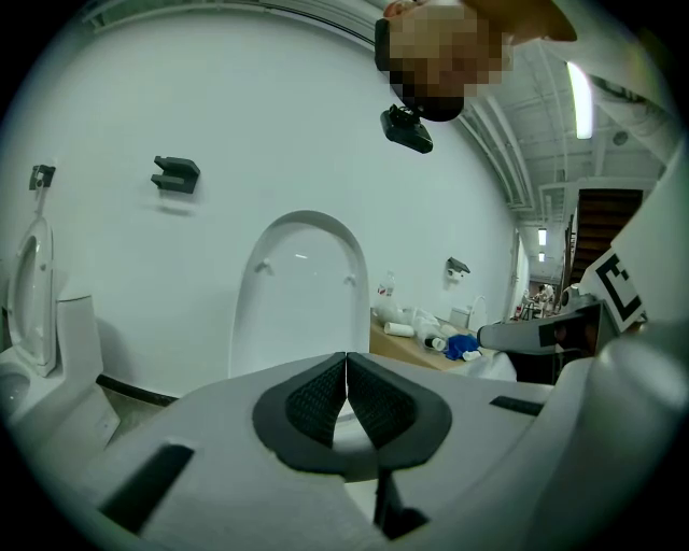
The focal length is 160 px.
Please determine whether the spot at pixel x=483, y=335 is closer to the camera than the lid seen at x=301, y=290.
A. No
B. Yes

B.

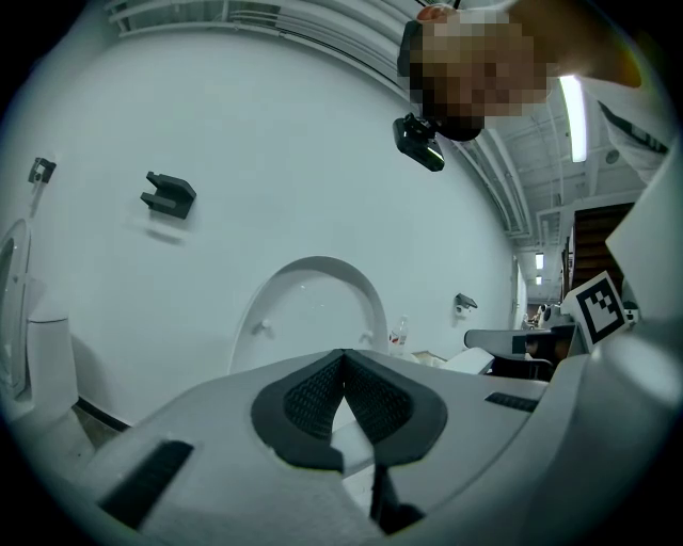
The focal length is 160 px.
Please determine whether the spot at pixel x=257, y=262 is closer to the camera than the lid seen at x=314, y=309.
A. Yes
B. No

B.

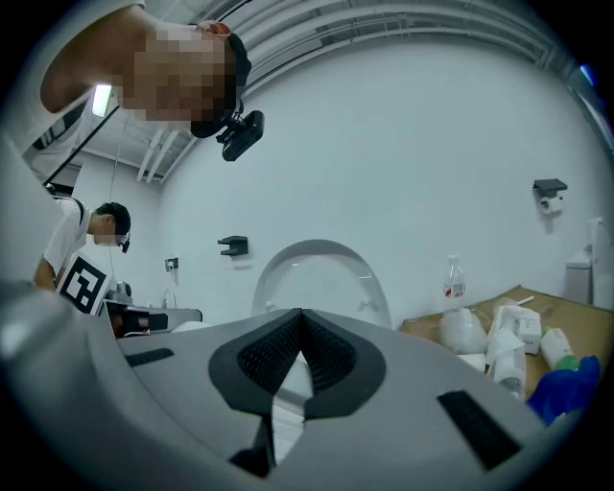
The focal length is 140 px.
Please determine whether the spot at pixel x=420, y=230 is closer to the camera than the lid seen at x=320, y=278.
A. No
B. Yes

A.

